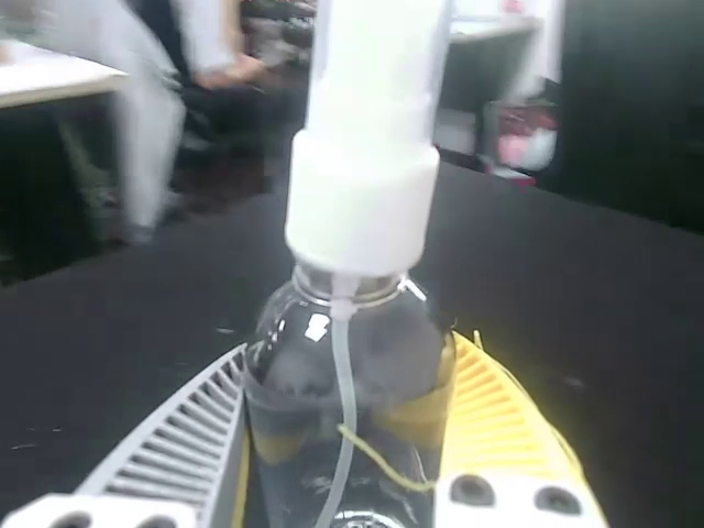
How far does the camera sit from the point at (166, 292) (centimeters)?
Answer:
~34 centimetres
What is the distance between the camera and the point at (607, 160) (centimeters)?
Answer:
~60 centimetres
Which is farther away in this picture, the point at (559, 199) or the point at (153, 385)?
Answer:
the point at (559, 199)
how far between the point at (607, 160) and the point at (559, 199)
Measure in centimeters.
Answer:
~19 centimetres
